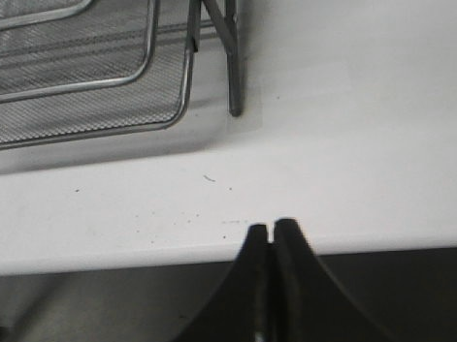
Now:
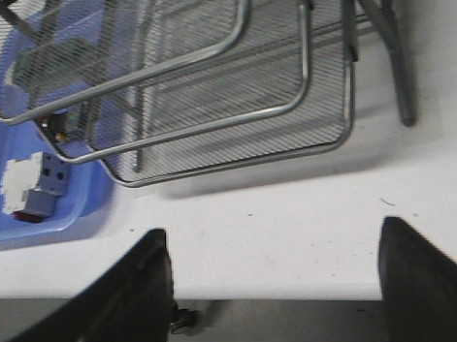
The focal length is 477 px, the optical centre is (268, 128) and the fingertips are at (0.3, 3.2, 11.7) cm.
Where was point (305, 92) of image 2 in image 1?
[146, 67]
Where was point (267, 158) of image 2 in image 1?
[102, 132]
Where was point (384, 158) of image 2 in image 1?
[212, 142]
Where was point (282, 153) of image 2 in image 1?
[118, 128]
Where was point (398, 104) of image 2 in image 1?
[228, 97]
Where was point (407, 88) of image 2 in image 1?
[237, 85]
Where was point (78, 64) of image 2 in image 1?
out of view
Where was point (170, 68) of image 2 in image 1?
[15, 25]
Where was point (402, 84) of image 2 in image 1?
[234, 81]
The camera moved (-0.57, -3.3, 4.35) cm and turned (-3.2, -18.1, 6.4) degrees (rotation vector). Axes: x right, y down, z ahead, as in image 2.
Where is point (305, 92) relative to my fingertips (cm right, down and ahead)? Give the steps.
In image 1: (146, 67)
Lens distortion: small
With the camera's turn undone = (146, 67) rotated by (3.2, 18.1, -6.4) degrees = (291, 47)
Parallax in y = 47 − 92 = -45 px
Pixels from centre = 47 − 128 = -81 px
Depth = (focal length × move down − pixels from centre × move ahead) / parallax = (477 × (-3.3) − (-81) × 4.35) / (-45) = (-1574.1 − (-352.35)) / (-45) = -1221.75 / (-45) = 27.1 cm
Right of the camera = (x − centre x) × depth / focal length = (305 − 268) × 27.1 / 477 = 2.1 cm
Down from the camera = (y − centre y) × depth / focal length = (92 − 128) × 27.1 / 477 = -2.0 cm
From the fingertips = (right, down, depth) − fingertips = (2.1, -2.0, 27.1) − (0.3, 3.2, 11.7) = (1.8, -5.2, 15.4) cm
Is that point where the fingertips would close? no
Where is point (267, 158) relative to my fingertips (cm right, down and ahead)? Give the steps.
In image 1: (102, 132)
Lens distortion: small
With the camera's turn undone = (102, 132) rotated by (3.2, 18.1, -6.4) degrees = (259, 115)
Parallax in y = 115 − 158 = -43 px
Pixels from centre = 115 − 128 = -13 px
Depth = (focal length × move down − pixels from centre × move ahead) / parallax = (477 × (-3.3) − (-13) × 4.35) / (-43) = (-1574.1 − (-56.55)) / (-43) = -1517.55 / (-43) = 35.3 cm
Right of the camera = (x − centre x) × depth / focal length = (267 − 268) × 35.3 / 477 = -0.1 cm
Down from the camera = (y − centre y) × depth / focal length = (158 − 128) × 35.3 / 477 = 2.2 cm
From the fingertips = (right, down, depth) − fingertips = (-0.1, 2.2, 35.3) − (0.3, 3.2, 11.7) = (-0.4, -1.0, 23.6) cm
Is that point where the fingertips would close? no
